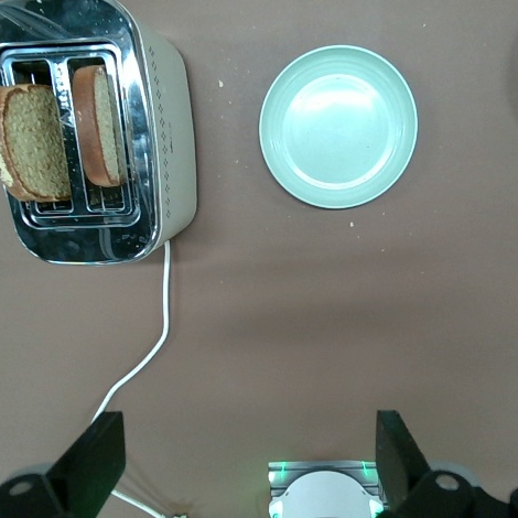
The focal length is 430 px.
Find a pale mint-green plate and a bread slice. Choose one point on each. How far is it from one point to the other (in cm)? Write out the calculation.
Pale mint-green plate: pixel (337, 129), depth ≈ 55.2 cm
Bread slice: pixel (93, 99), depth ≈ 34.7 cm
Gap in the image plane ≈ 23.1 cm
Depth gap = 55.2 − 34.7 = 20.5 cm
Total distance = √(gap in the image plane² + depth gap²) = √(23.1² + 20.5²) = 30.9 cm
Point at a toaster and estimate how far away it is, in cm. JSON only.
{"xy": [39, 38], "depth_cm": 37.5}
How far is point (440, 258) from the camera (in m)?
0.597
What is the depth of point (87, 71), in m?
0.365
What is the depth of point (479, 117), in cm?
54.8
